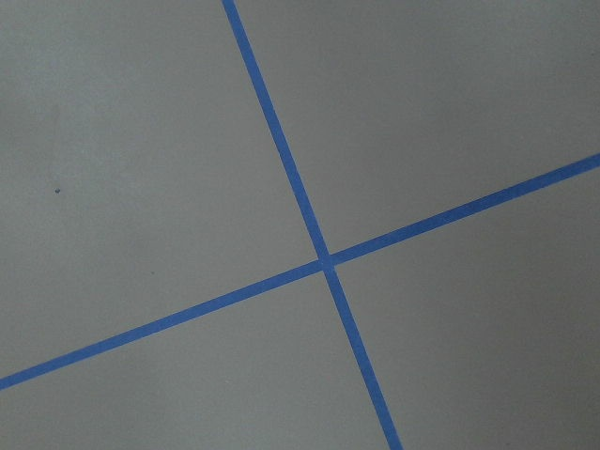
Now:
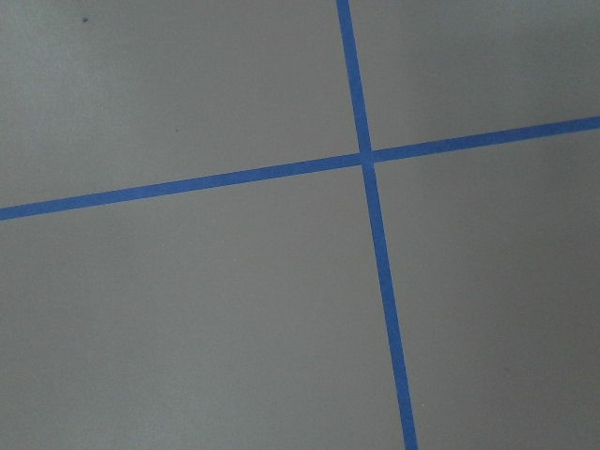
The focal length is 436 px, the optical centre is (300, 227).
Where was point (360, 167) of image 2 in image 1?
[322, 273]
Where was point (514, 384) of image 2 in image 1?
out of view
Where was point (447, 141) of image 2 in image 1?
[398, 231]
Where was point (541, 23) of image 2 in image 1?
[465, 98]
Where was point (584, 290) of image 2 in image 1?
[568, 351]
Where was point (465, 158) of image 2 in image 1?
[419, 244]
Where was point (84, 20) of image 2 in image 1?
[57, 191]
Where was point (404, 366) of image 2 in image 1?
out of view
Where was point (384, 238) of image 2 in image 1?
[359, 335]
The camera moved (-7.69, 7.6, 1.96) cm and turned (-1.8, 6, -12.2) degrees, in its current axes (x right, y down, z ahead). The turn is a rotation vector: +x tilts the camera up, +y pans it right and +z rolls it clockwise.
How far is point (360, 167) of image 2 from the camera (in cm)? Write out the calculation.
Same point in image 1: (322, 273)
Lens distortion: small
Without the rotation = (322, 273) rotated by (1.8, -6, 12.2) degrees = (268, 258)
Disparity in x = 268 - 360 = -92 px
Pixels from centre = 268 - 300 = -32 px
Depth = (focal length · move right - pixels from centre · move ahead) / disparity = (436 · (-7.69) - (-32) · 1.96) / (-92) = (-3352.84 - (-62.72)) / (-92) = -3290.12 / (-92) = 35.8 cm
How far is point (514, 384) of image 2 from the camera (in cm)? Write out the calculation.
Same point in image 1: out of view, so can't triangulate
Depth ≈ 35.2 cm
